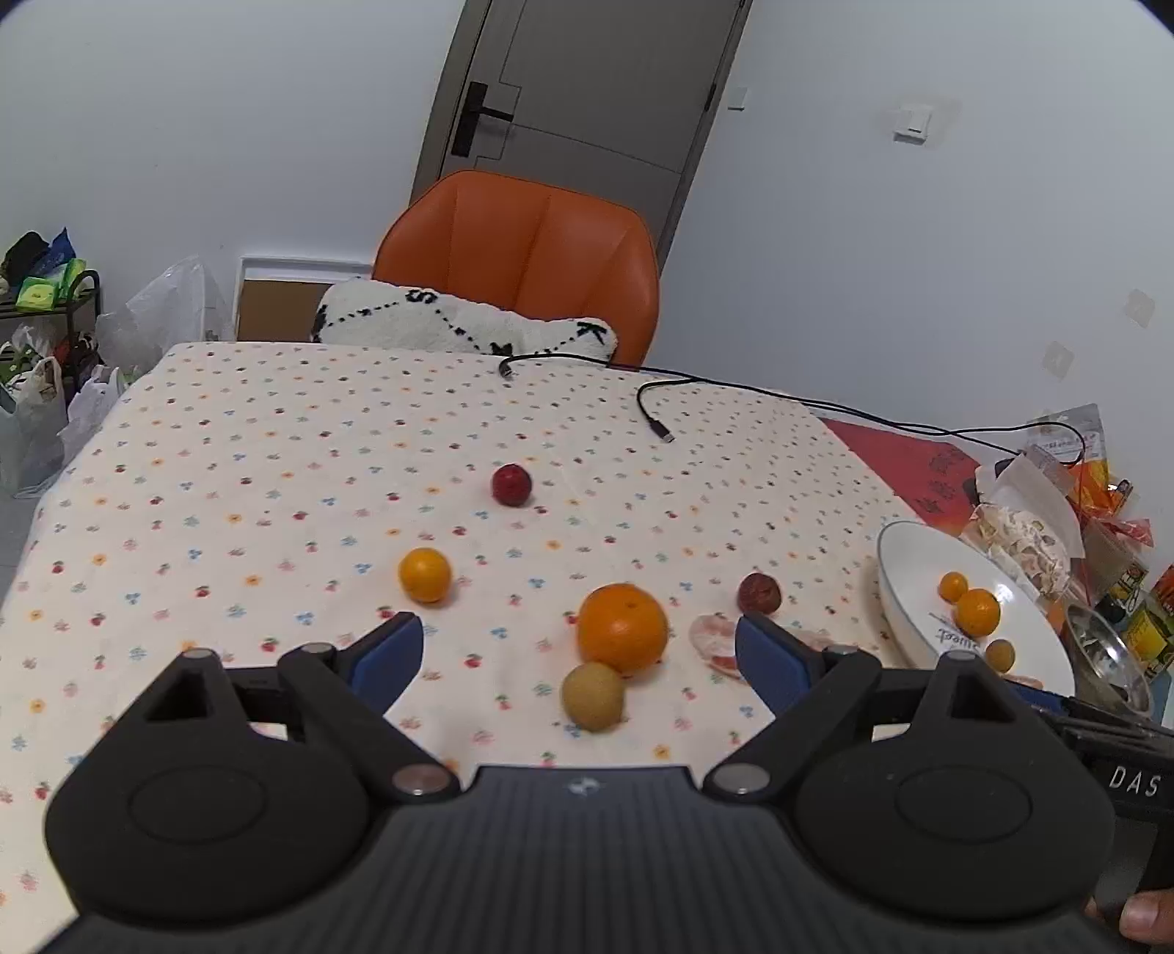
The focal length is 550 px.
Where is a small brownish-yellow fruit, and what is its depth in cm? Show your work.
Position in the image: (593, 687)
Opposite edges: (561, 697), (624, 697)
Size in the image = 624 − 561 = 63 px
Physical size ≈ 2.5 cm
Distance = focal length × physical size / size in the image = 550 × 2.5 / 63 = 21.8 cm
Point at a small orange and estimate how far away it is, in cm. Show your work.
Position in the image: (425, 574)
Opposite edges: (425, 547), (425, 603)
Size in the image = 603 − 547 = 56 px
Physical size ≈ 2.6 cm
Distance = focal length × physical size / size in the image = 550 × 2.6 / 56 = 25.5 cm
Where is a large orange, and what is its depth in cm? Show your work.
Position in the image: (621, 621)
Opposite edges: (579, 612), (666, 642)
Size in the image = √((666 − 579)² + (642 − 612)²) = 92 px
Physical size ≈ 4.0 cm
Distance = focal length × physical size / size in the image = 550 × 4.0 / 92 = 23.9 cm
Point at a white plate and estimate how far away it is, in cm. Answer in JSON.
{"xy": [915, 555], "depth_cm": 37.7}
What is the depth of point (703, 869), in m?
0.045
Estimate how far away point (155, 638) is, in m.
0.173
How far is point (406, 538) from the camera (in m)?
0.278
